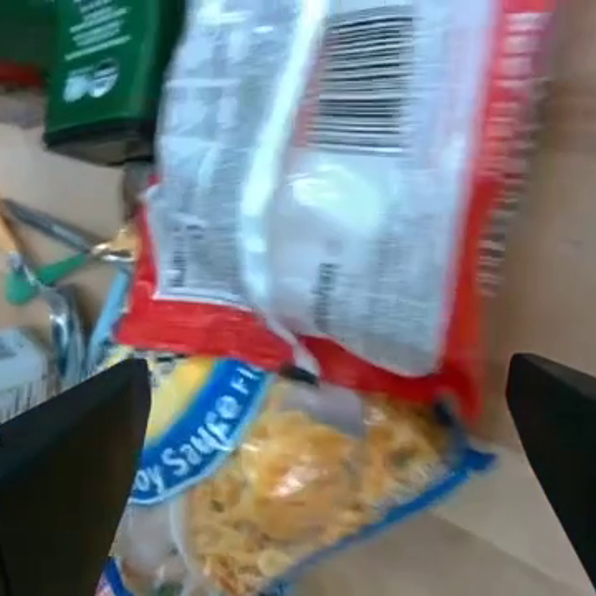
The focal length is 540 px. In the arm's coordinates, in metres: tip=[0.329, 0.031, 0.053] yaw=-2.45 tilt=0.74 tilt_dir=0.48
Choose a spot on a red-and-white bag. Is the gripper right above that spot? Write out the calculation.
Red-and-white bag: pixel (343, 182)
Where the gripper would land: (388, 364)
Offset right in the image ≈ -0.009 m
Offset up in the image ≈ 0.040 m
Image right, in the arm's axes = (cos(yaw), sin(yaw)) = (cos(-2.45), sin(-2.45)) = (-0.770, -0.638)
Image up, in the arm's axes = (-sin(yaw), cos(yaw)) = (0.638, -0.770)
Move = offset right * image right + offset up * image up = -0.009 * (-0.770, -0.638) + 0.040 * (0.638, -0.770) = (0.032, -0.025) m
Target = tip + move = (0.329, 0.031) + (0.032, -0.025) = (0.361, 0.006) m
Length of the move = sqrt(0.032^2 + (-0.025)^2) = 0.041 m
Lined up (within 0.02 m)? 0.041 >= 0.02, so no
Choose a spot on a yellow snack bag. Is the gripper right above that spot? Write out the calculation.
Yellow snack bag: pixel (277, 472)
Where the gripper would land: (388, 364)
Offset right in the image ≈ -0.034 m
Offset up in the image ≈ -0.039 m
Image right, in the arm's axes = (cos(yaw), sin(yaw)) = (cos(-2.45), sin(-2.45)) = (-0.770, -0.638)
Image up, in the arm's axes = (-sin(yaw), cos(yaw)) = (0.638, -0.770)
Move = offset right * image right + offset up * image up = -0.034 * (-0.770, -0.638) + (-0.039) * (0.638, -0.770) = (0.001, 0.052) m
Target = tip + move = (0.329, 0.031) + (0.001, 0.052) = (0.330, 0.083) m
Length of the move = sqrt(0.001^2 + 0.052^2) = 0.052 m
Lined up (within 0.02 m)? 0.052 >= 0.02, so no
